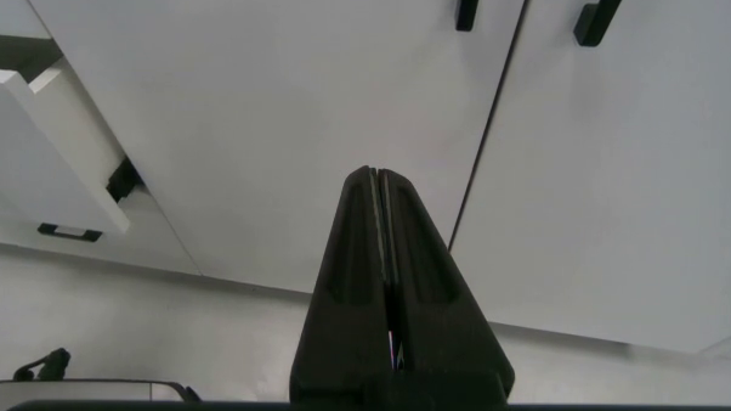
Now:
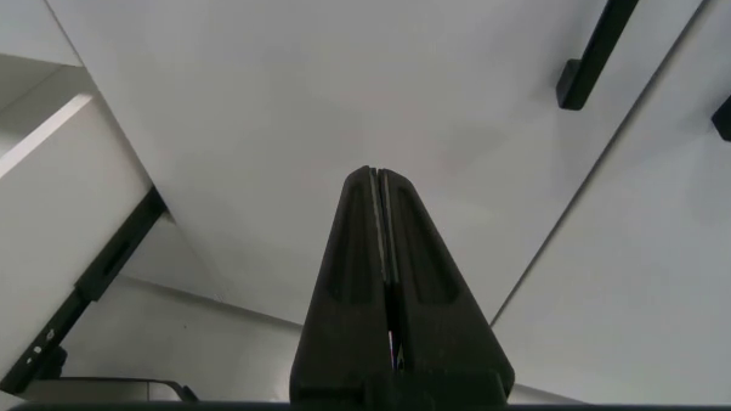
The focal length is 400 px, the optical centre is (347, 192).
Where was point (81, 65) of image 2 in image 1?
[50, 37]
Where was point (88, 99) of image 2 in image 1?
[57, 72]
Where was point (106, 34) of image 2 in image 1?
[70, 5]
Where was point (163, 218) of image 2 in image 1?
[137, 189]
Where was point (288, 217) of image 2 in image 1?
[252, 172]
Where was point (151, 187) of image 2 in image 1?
[124, 158]
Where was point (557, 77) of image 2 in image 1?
[454, 7]
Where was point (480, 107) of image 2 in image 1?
[398, 43]
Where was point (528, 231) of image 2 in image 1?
[459, 158]
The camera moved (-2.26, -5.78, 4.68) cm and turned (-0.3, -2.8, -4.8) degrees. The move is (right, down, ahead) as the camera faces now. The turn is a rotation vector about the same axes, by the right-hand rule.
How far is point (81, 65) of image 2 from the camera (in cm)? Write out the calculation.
Same point in image 1: (50, 37)
Lens distortion: small
With the camera's turn undone = (50, 37) rotated by (0.3, 2.8, 4.8) degrees = (92, 17)
Shift in y = 17 − 65 = -48 px
Pixels from centre = 17 − 192 = -175 px
Depth = (focal length × move down − pixels from centre × move ahead) / shift = (400 × (-5.78) − (-175) × 4.68) / (-48) = (-2312 − (-819)) / (-48) = -1493 / (-48) = 31.1 cm
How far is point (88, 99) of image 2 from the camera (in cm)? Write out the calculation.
Same point in image 1: (57, 72)
Lens distortion: small
With the camera's turn undone = (57, 72) rotated by (0.3, 2.8, 4.8) degrees = (96, 51)
Shift in y = 51 − 99 = -48 px
Pixels from centre = 51 − 192 = -141 px
Depth = (focal length × move down − pixels from centre × move ahead) / shift = (400 × (-5.78) − (-141) × 4.68) / (-48) = (-2312 − (-659.88)) / (-48) = -1652.12 / (-48) = 34.4 cm
